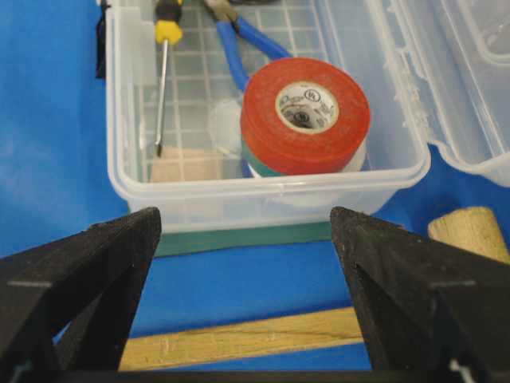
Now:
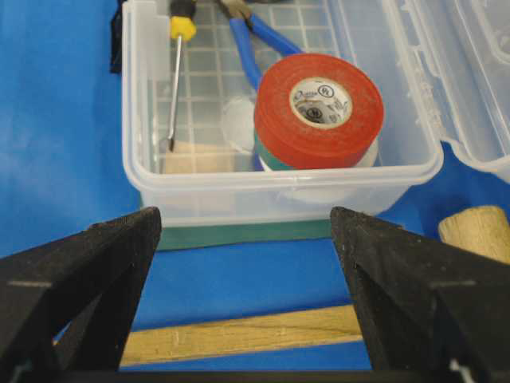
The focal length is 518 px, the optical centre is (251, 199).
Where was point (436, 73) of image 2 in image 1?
[422, 74]
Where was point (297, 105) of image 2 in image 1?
[284, 110]
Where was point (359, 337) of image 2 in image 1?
[352, 340]
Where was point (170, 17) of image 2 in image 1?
[156, 22]
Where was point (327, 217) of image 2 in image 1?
[317, 220]
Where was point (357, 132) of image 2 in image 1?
[344, 137]
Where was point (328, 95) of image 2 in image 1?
[315, 99]
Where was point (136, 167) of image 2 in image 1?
[121, 176]
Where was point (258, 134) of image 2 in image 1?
[245, 140]
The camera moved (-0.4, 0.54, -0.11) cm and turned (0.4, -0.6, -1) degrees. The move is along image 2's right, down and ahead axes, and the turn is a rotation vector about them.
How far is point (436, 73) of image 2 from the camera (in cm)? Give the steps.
Match in image 1: (422, 74)
Lens distortion: small
Without the rotation = (422, 74) rotated by (-0.4, 0.6, 1) degrees = (430, 80)
Disparity in y = 80 - 73 = 7 px, too small to triangulate
Depth by eye ≈ 32.4 cm
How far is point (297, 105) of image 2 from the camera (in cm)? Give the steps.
Match in image 1: (284, 110)
Lens distortion: small
Without the rotation = (284, 110) rotated by (-0.4, 0.6, 1) degrees = (291, 114)
Disparity in y = 114 - 105 = 9 px, too small to triangulate
Depth by eye ≈ 32.0 cm
